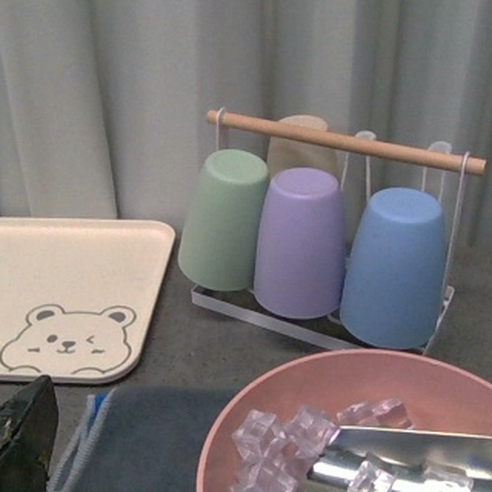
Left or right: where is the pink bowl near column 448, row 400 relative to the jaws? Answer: Right.
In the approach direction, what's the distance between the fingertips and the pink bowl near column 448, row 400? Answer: 0.211 m.
